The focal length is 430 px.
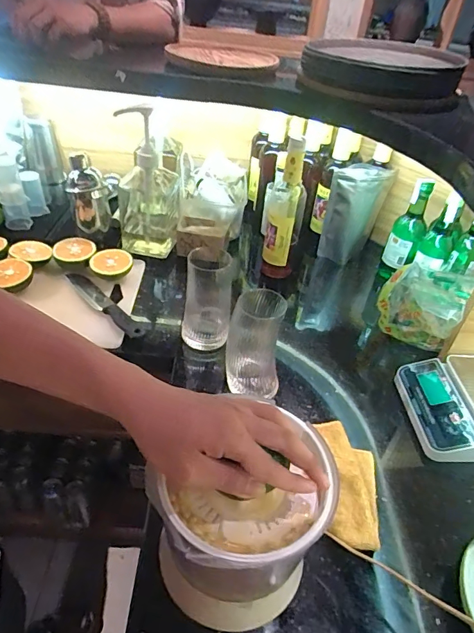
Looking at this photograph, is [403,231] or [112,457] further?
[112,457]

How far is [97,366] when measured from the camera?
1.063 feet

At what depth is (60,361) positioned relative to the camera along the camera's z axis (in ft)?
1.047

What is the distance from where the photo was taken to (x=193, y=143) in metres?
1.098

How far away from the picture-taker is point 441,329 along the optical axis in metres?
0.639

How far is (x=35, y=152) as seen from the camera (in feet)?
3.144

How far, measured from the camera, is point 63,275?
78.5 cm

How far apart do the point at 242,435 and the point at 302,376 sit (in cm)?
77.8

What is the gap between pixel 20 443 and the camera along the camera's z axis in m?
1.092

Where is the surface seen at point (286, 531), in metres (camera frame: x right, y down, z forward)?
(0.041, 0.175, 0.347)

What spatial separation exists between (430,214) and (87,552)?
1.180 metres

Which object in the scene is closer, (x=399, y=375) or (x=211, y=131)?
(x=399, y=375)

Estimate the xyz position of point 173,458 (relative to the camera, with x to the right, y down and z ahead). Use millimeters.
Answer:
(-47, 104, 312)

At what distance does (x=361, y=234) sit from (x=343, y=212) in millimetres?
83

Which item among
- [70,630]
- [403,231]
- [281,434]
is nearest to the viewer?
[281,434]

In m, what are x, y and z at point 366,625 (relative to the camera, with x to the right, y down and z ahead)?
(0.128, 0.306, 0.422)

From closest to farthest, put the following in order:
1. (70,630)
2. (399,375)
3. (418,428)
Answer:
(418,428)
(399,375)
(70,630)

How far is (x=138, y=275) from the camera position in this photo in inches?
32.16

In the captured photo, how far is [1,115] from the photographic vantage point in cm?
96.2

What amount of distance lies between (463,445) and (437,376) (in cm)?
11.3

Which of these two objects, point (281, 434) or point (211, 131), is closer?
point (281, 434)

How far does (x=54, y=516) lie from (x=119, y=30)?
1.117 meters

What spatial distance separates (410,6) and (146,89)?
87.46 inches
